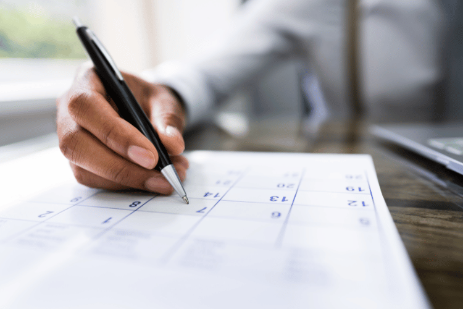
Q1. Which of the pen clip at pixel (105, 54) and pixel (118, 177) is the camera farther from?
A) the pen clip at pixel (105, 54) B) pixel (118, 177)
A1. A) the pen clip at pixel (105, 54)

Q2. Camera-to-black pen at pixel (127, 102) range?
A) 5.3 inches B) 12.5 inches C) 8.1 inches D) 19.3 inches
A2. C) 8.1 inches

Q3. Estimate the distance from the camera to pixel (70, 150).
A) 7.9 inches B) 24.6 inches C) 13.9 inches
A3. A) 7.9 inches

Q4. Give me the depth of pixel (108, 155).
A) 7.8 inches B) 2.2 inches C) 4.1 inches
A4. A) 7.8 inches

